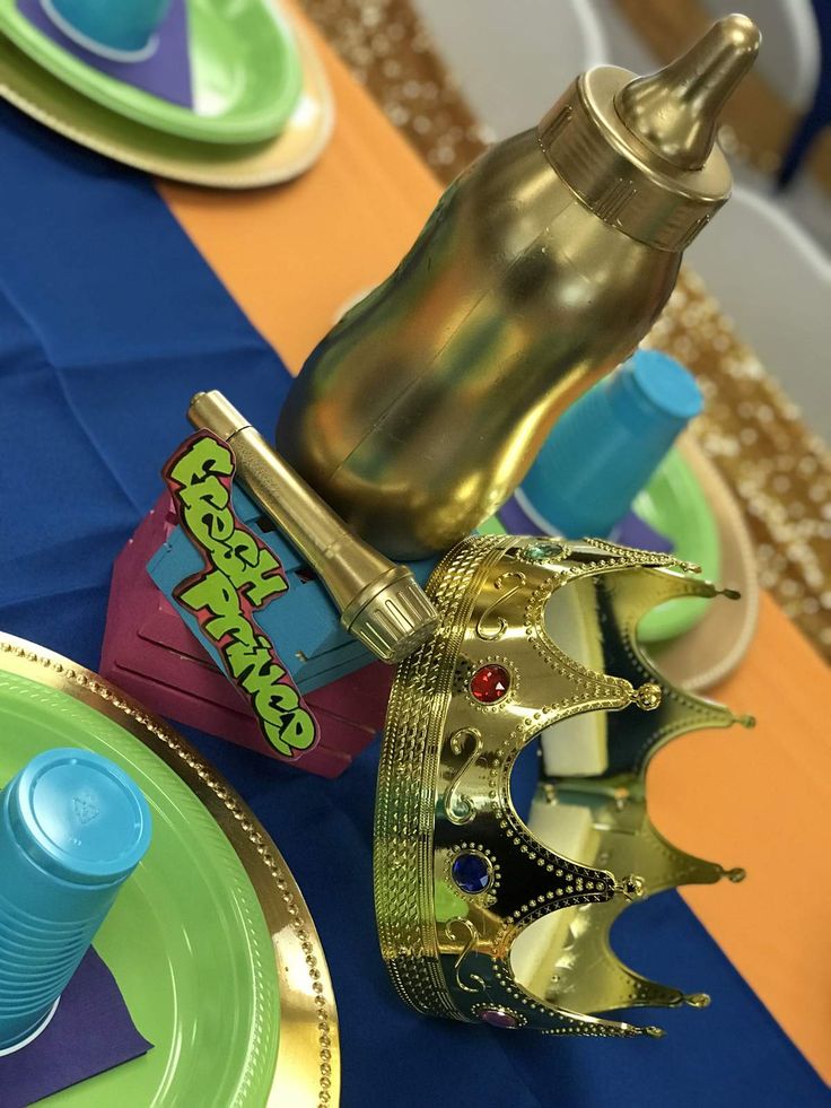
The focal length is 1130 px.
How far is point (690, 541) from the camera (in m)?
0.83
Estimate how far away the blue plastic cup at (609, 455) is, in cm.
69.7
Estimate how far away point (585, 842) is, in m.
0.46
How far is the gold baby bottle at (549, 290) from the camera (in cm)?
44.8
